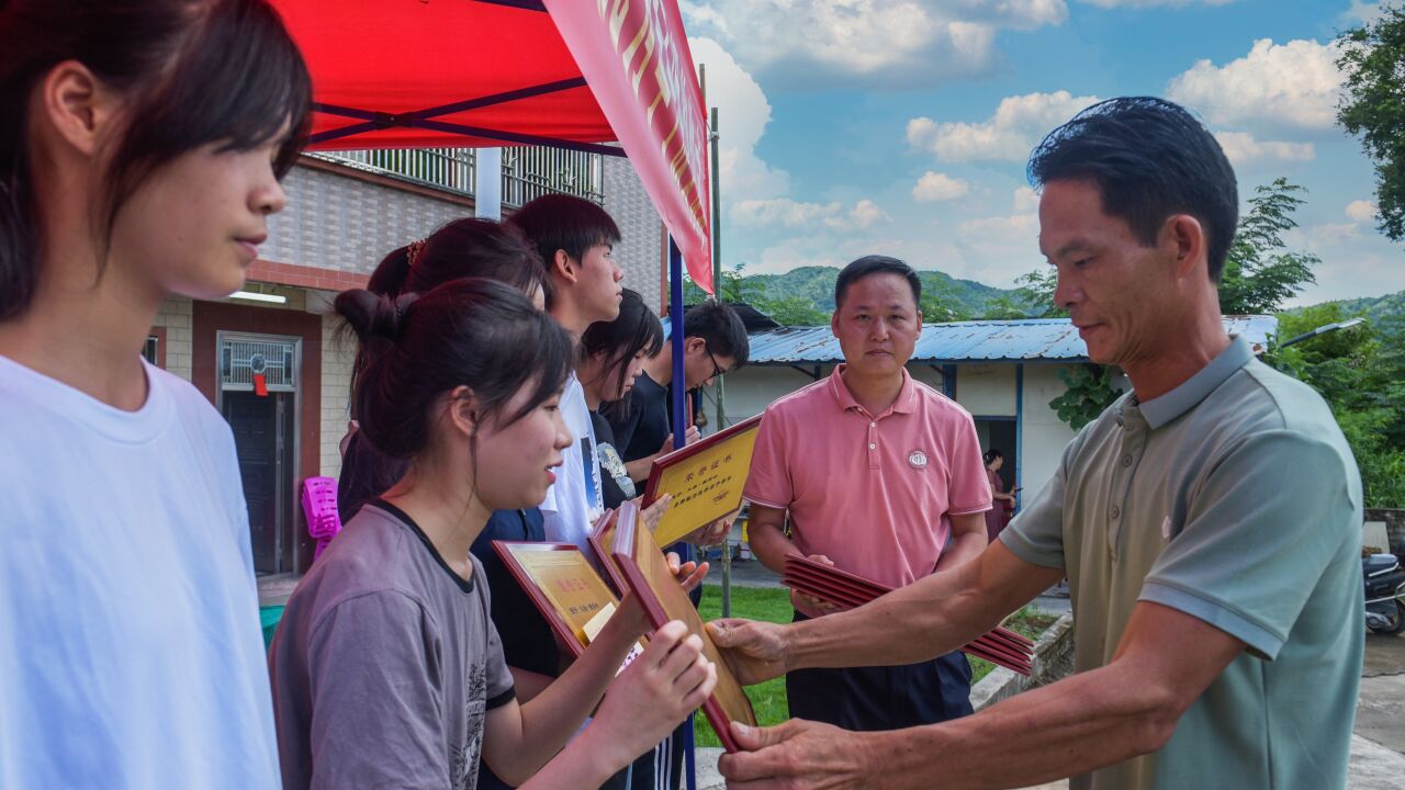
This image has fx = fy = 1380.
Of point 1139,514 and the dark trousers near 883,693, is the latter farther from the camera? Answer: yes
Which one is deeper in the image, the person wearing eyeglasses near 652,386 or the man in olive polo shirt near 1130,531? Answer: Looks like the person wearing eyeglasses.
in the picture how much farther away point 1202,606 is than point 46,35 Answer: Point 1202,606 is farther by 0.37m.
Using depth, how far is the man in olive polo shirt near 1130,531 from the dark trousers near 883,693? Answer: Looks like 0.94m.
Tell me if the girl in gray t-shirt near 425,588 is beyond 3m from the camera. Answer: no
